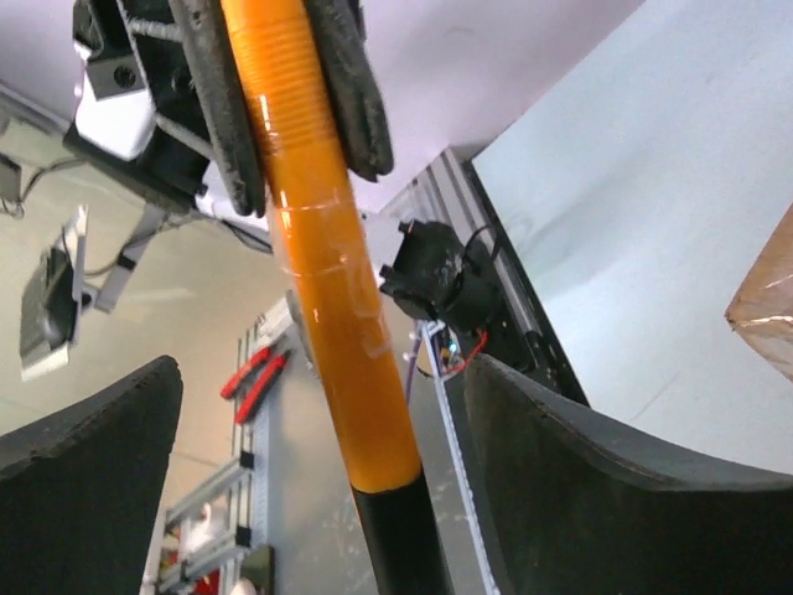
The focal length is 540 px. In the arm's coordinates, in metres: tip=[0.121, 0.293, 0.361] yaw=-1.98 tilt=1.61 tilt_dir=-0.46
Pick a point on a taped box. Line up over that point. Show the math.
Taped box: at (784, 315)
Spot straight below the gripper: (777, 585)
Error right in the image ≈ 0.090 m
Error up in the image ≈ 0.057 m
Image right, in the arm's axes = (cos(yaw), sin(yaw)) = (cos(-1.98), sin(-1.98)) = (-0.398, -0.917)
Image up, in the arm's axes = (-sin(yaw), cos(yaw)) = (0.917, -0.398)
Move = error right × image right + error up × image up = 0.090 × (-0.398, -0.917) + 0.057 × (0.917, -0.398) = (0.016, -0.105) m
Goal = tip + move = (0.121, 0.293) + (0.016, -0.105) = (0.137, 0.188) m
Length of the move = √(0.016² + (-0.105)²) = 0.106 m
Lined up already (within 0.02 m)? 0.106 ≥ 0.02, so no
